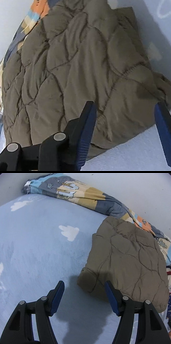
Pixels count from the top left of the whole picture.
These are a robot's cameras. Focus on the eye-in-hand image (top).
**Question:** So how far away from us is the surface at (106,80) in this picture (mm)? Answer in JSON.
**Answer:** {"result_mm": 174}

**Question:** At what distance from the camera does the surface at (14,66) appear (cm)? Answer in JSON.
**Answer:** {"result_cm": 36.3}

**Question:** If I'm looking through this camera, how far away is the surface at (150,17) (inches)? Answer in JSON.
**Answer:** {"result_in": 9.5}

